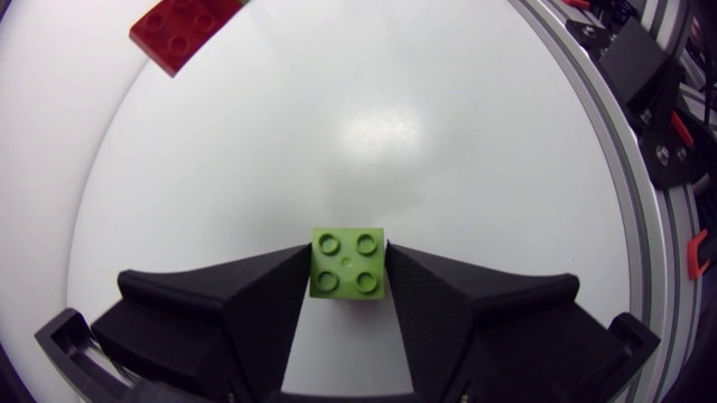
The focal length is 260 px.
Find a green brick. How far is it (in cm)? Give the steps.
Pixel: (347, 247)
Endpoints: (347, 228), (347, 298)
Apparent size = 298 - 228 = 70 px
Physical size ≈ 2.9 cm
Depth = focal length × physical size / apparent size = 260 × 2.9 / 70 = 10.8 cm
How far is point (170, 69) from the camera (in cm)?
7.5
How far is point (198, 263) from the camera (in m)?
0.173
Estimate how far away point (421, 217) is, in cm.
14.2
